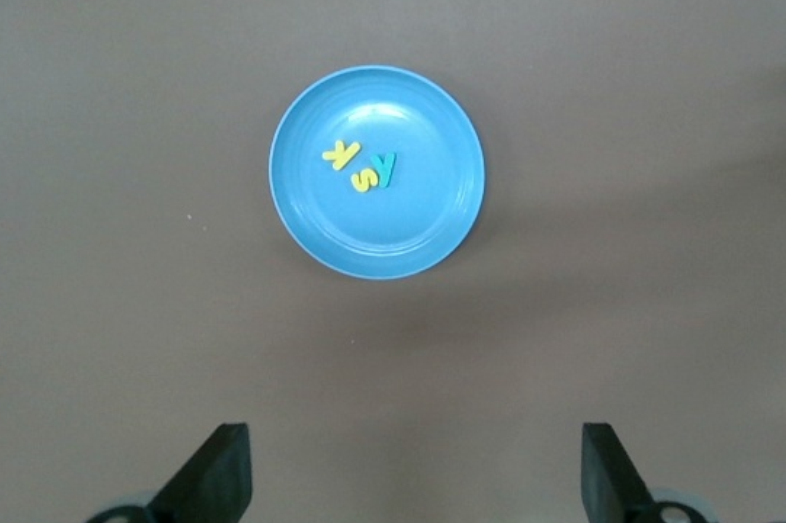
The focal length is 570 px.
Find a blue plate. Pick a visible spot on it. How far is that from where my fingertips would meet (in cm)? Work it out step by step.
Where the fingertips would meet: pixel (418, 435), depth ≈ 16.4 cm
Blue plate: pixel (406, 231), depth ≈ 54.5 cm
Ahead = object depth - fingertip depth = 54.5 - 16.4 = 38.1 cm
Right of the fingertips ≈ -3.5 cm
Down from the fingertips ≈ -5.4 cm
Total distance = √(ahead² + right² + down²) = √(38.1² + (-3.5)² + (-5.4)²) = 38.6 cm
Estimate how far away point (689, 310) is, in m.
0.575
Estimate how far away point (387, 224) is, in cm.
54.4
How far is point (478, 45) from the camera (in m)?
0.517
